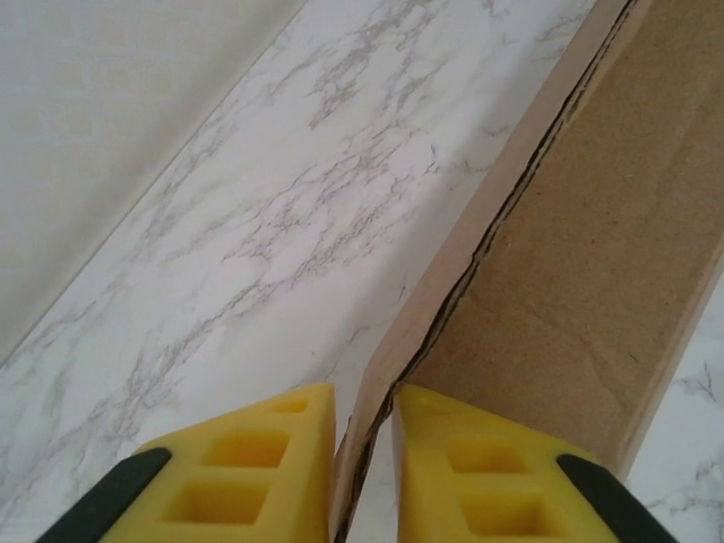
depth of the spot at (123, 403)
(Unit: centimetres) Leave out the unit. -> 37.0
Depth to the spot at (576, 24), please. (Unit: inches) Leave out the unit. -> 14.0
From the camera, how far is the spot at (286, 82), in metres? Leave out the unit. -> 0.497
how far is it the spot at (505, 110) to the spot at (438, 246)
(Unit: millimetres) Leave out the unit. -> 127
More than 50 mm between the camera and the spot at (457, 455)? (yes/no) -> Yes
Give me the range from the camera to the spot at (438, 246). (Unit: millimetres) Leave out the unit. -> 313
